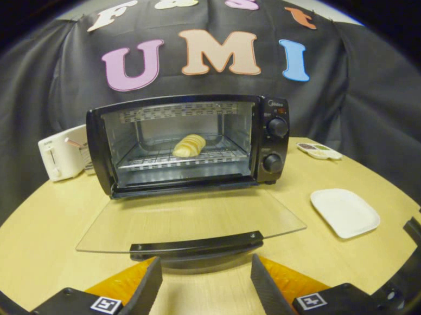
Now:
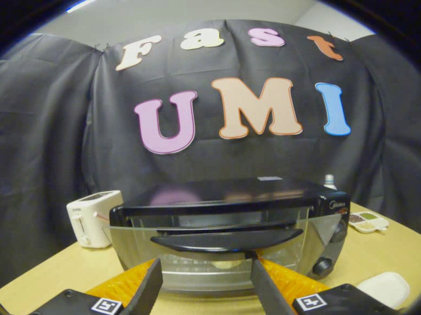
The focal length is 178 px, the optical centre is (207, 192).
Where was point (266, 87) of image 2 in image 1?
[230, 37]
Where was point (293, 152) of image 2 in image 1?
[250, 88]
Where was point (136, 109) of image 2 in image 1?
[103, 57]
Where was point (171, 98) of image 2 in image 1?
[138, 46]
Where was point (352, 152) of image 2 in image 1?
[309, 96]
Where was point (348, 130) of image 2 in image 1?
[306, 78]
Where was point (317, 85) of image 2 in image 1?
[281, 41]
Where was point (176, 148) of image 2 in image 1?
[139, 84]
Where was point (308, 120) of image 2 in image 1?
[268, 66]
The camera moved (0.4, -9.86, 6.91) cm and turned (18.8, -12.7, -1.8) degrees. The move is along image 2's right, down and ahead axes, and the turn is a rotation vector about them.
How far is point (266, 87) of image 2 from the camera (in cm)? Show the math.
In image 1: (230, 37)
Lens distortion: too large to triangulate
Estimated depth ~ 60.8 cm
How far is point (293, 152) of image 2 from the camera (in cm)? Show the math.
In image 1: (250, 88)
Lens distortion: too large to triangulate
Estimated depth ~ 66.1 cm
